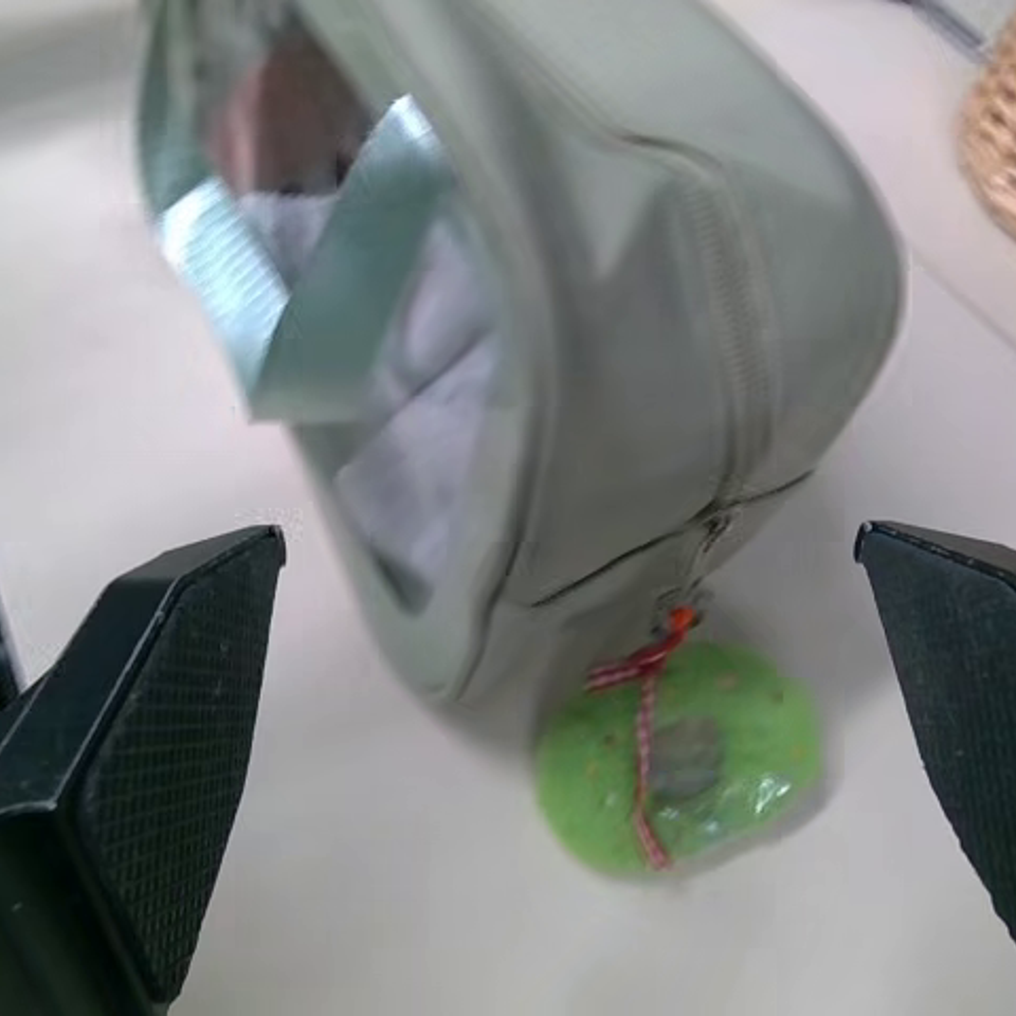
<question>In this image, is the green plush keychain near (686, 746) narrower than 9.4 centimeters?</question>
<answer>yep</answer>
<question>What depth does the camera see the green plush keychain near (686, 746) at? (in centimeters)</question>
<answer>23.3 centimeters</answer>
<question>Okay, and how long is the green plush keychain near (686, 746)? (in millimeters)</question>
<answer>78 millimeters</answer>
